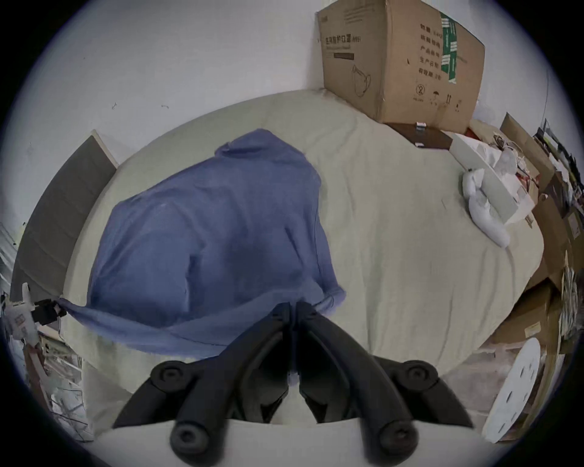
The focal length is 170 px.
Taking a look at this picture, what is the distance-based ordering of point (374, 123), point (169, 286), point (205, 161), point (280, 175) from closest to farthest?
point (169, 286) < point (280, 175) < point (205, 161) < point (374, 123)

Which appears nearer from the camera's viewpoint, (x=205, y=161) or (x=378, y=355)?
(x=378, y=355)

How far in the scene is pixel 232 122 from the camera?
545mm

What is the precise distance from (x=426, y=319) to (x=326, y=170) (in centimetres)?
29.8

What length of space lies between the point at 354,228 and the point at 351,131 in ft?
1.04

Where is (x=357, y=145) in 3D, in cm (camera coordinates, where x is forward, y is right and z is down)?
(35.4, 15.4, -20.7)

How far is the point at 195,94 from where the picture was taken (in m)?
0.65

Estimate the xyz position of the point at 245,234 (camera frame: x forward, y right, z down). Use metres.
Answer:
(0.250, -0.069, 0.001)

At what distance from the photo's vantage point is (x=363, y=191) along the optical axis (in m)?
0.28

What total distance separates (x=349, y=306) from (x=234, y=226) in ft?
0.66

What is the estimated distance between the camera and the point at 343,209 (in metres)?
0.26

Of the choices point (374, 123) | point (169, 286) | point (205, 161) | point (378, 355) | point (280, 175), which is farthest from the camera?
point (374, 123)

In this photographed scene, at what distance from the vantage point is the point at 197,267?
234 millimetres

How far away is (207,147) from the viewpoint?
0.46 m

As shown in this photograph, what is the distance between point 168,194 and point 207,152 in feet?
0.61

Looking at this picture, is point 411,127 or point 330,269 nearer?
point 330,269

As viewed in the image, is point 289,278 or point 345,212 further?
point 345,212

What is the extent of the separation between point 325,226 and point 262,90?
945mm

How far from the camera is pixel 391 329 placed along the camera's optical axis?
0.16 metres

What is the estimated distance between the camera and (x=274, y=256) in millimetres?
226

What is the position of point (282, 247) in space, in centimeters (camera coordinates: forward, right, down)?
(23.2, -1.2, 1.9)

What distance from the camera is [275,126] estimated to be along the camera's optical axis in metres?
0.46

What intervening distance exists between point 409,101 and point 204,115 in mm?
960
